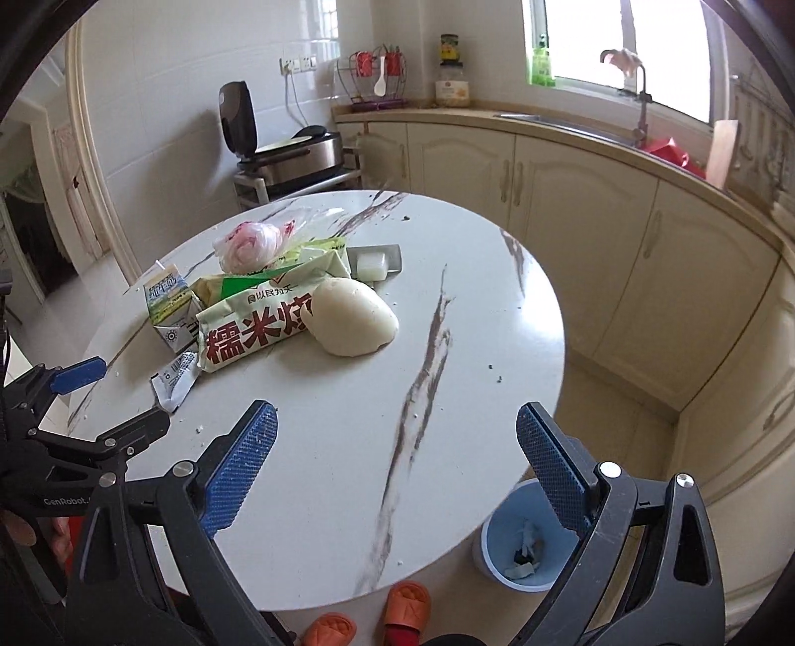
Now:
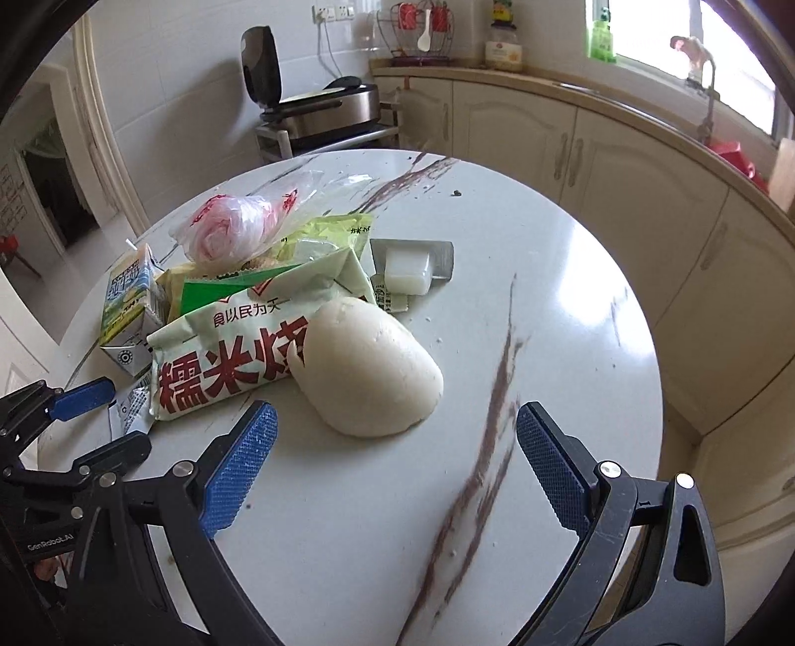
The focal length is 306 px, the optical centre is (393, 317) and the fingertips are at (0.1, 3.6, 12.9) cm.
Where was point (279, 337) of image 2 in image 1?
[293, 306]
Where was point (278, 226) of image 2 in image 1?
[284, 244]
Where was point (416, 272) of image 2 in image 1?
[377, 264]
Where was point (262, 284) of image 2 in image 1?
[279, 276]
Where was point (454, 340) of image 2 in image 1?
[404, 302]
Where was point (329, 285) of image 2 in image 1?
[323, 275]
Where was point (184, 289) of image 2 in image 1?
[223, 283]
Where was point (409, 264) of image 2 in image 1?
[372, 260]
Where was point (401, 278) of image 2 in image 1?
[368, 268]
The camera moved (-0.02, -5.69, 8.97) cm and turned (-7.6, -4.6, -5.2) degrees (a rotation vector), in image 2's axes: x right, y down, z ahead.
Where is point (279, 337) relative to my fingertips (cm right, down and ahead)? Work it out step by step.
Same point in image 1: (293, 306)
Lens distortion: small
Corrected for the turn = (293, 306) rotated by (7.6, 4.6, 5.2) degrees = (321, 258)
Parallax in y = 258 − 337 = -79 px
Pixels from centre = 258 − 317 = -59 px
Depth = (focal length × move down − pixels from centre × move ahead) / parallax = (306 × (-5.69) − (-59) × 8.97) / (-79) = (-1741.14 − (-529.23)) / (-79) = -1211.91 / (-79) = 15.3 cm
Right of the camera ≈ -6.0 cm
Down from the camera ≈ 1.0 cm
From the fingertips = (right, down, depth) − fingertips = (-6.0, 1.0, 15.3) − (0.1, 3.6, 12.9) = (-6.1, -2.6, 2.4) cm
Would the fingertips close on that exact spot? no
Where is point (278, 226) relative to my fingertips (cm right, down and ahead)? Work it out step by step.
Same point in image 1: (284, 244)
Lens distortion: small
Corrected for the turn = (284, 244) rotated by (7.6, 4.6, 5.2) degrees = (316, 193)
Parallax in x = 316 − 278 = 38 px
Pixels from centre = 316 − 393 = -77 px
Depth = (focal length × move right − pixels from centre × move ahead) / parallax = (306 × (-0.02) − (-77) × 8.97) / 38 = (-6.12 − (-690.69)) / 38 = 684.57 / 38 = 18.0 cm
Right of the camera ≈ -7.4 cm
Down from the camera ≈ -5.9 cm
From the fingertips = (right, down, depth) − fingertips = (-7.4, -5.9, 18.0) − (0.1, 3.6, 12.9) = (-7.5, -9.5, 5.1) cm
Would the fingertips close on that exact spot? no
